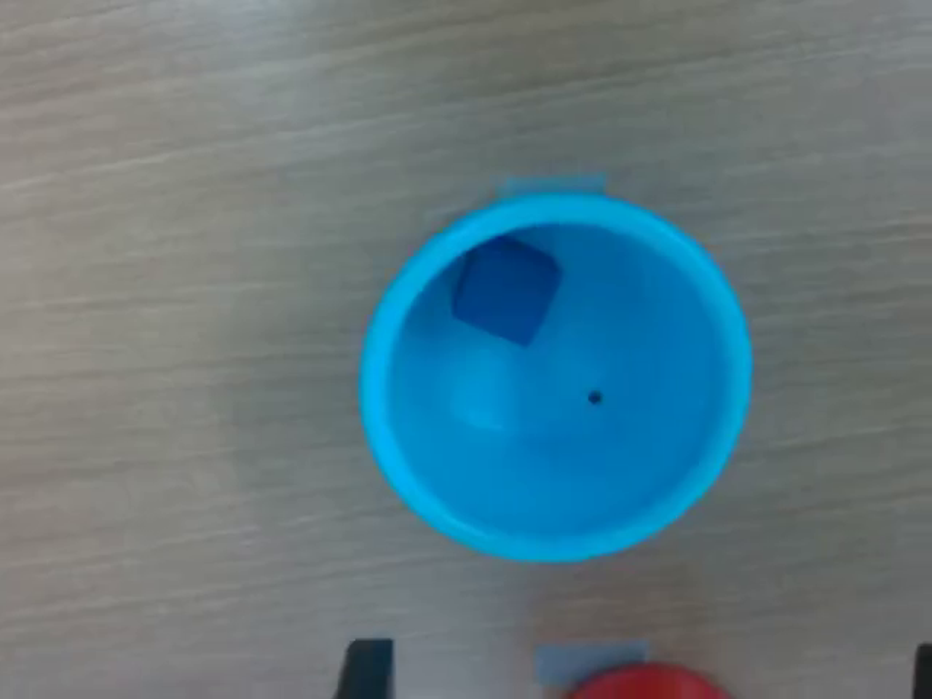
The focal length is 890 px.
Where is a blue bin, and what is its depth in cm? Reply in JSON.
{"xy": [557, 382], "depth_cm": 30.2}
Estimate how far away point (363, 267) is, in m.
0.292
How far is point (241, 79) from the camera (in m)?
0.274
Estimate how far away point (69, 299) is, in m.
0.295
